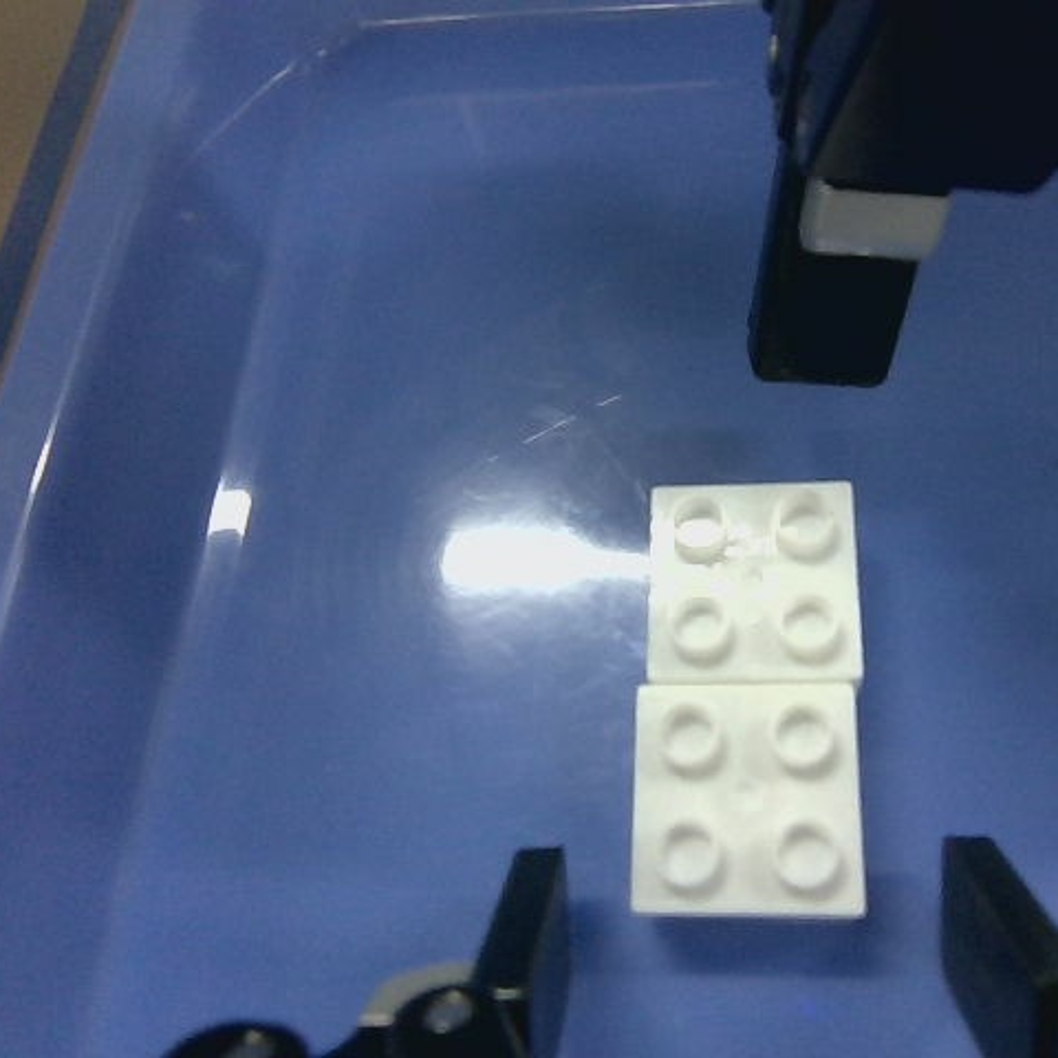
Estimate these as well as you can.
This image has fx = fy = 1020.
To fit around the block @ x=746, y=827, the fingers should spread 31 mm.
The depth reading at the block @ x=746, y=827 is 140 mm.
